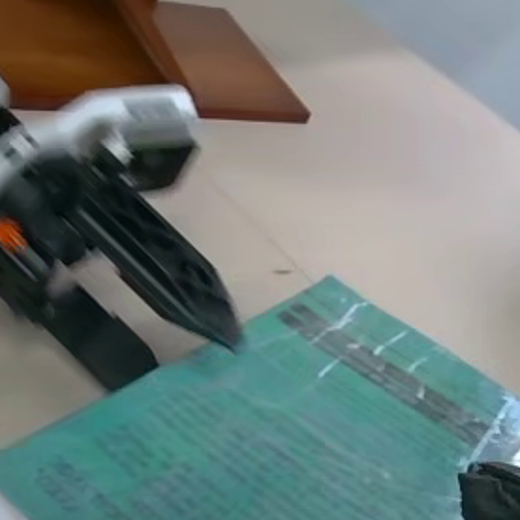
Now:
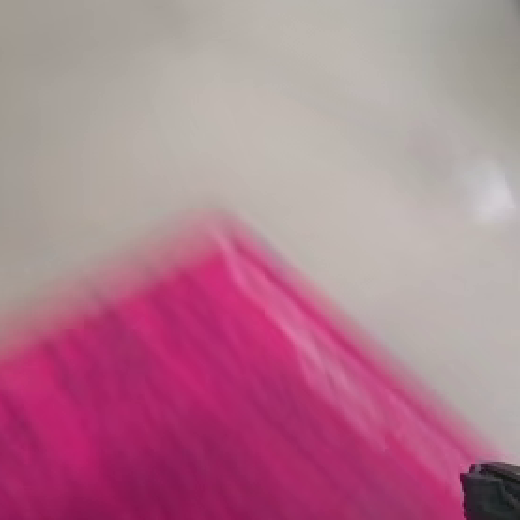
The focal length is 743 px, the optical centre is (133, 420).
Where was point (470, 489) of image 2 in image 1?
on the gripper
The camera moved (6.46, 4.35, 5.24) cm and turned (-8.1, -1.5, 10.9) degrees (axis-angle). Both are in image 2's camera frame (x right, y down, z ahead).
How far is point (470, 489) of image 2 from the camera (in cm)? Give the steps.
Same point in image 1: it moves with the camera, so can't triangulate
Depth ≈ 10.1 cm
